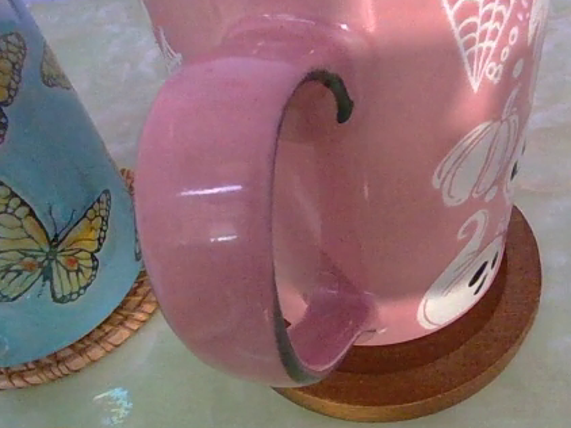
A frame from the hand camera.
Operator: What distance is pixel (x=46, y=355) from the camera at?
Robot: 17.9 cm from the camera.
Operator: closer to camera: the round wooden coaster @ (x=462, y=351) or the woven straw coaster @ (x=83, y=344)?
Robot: The nearer one is the round wooden coaster.
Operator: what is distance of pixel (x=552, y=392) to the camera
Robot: The depth is 14.7 cm.
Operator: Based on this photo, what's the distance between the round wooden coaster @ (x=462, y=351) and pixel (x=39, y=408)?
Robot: Looks like 14.0 cm.
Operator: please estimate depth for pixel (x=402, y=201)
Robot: Around 10.6 cm.
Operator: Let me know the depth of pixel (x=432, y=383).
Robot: 14.6 cm from the camera.
